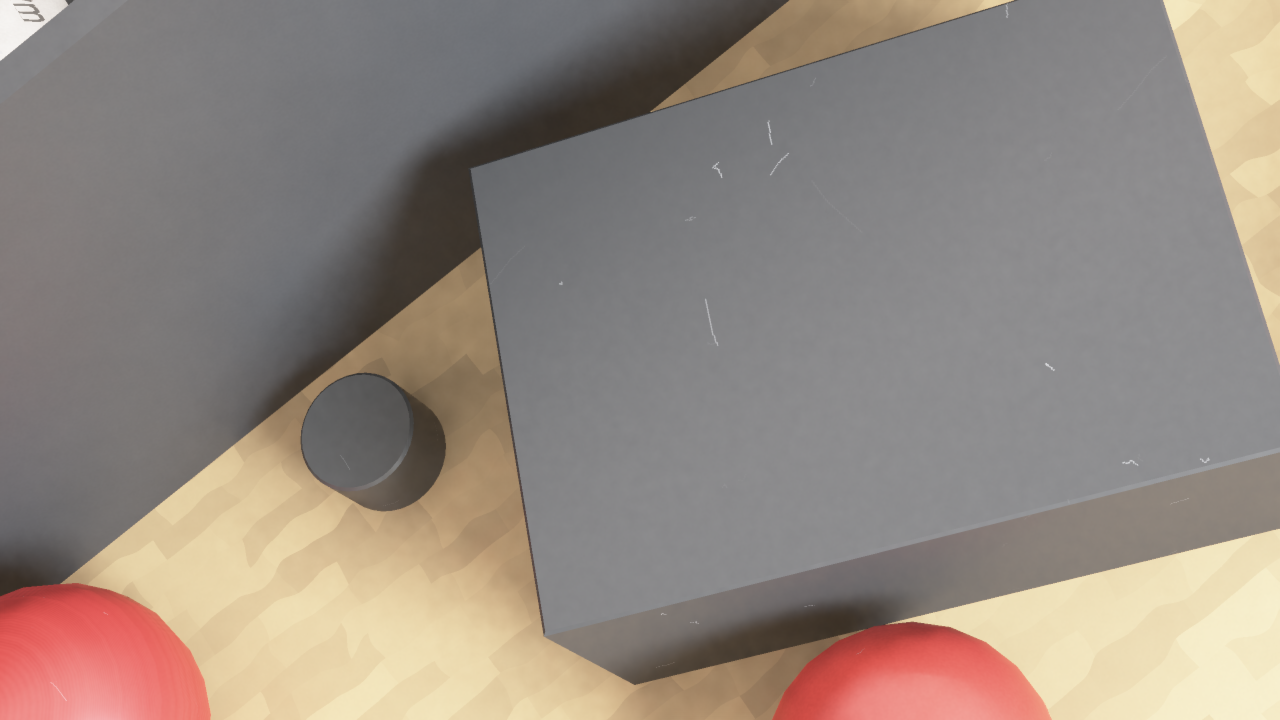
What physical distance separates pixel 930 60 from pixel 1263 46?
0.109 meters

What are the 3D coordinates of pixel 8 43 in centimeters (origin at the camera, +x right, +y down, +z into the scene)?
(-17.5, -8.8, 54.1)

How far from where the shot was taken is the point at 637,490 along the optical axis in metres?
0.446

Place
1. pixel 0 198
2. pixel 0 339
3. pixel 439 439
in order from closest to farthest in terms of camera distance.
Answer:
1. pixel 0 198
2. pixel 0 339
3. pixel 439 439

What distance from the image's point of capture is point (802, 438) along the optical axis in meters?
0.439

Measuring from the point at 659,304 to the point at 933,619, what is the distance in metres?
0.109

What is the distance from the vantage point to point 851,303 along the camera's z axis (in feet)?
1.461

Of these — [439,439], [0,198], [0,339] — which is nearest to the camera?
[0,198]

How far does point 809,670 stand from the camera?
0.445 m

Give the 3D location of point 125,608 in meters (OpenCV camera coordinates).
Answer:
(-0.133, 0.064, 0.506)

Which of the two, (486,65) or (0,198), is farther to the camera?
(486,65)

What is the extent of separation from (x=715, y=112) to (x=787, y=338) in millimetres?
61

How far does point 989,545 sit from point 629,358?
0.093 metres

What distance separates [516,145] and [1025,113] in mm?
149

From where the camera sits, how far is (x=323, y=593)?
0.542 m

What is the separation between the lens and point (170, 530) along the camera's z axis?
1.845 ft

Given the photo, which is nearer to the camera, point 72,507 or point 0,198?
point 0,198

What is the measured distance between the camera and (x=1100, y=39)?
44.7 centimetres

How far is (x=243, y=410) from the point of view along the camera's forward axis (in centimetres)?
55.4

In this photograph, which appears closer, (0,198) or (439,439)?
(0,198)

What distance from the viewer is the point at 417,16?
0.466 meters

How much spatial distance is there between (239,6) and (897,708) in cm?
21.0

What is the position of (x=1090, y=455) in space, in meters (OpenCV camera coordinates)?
(0.096, 0.020, 0.418)
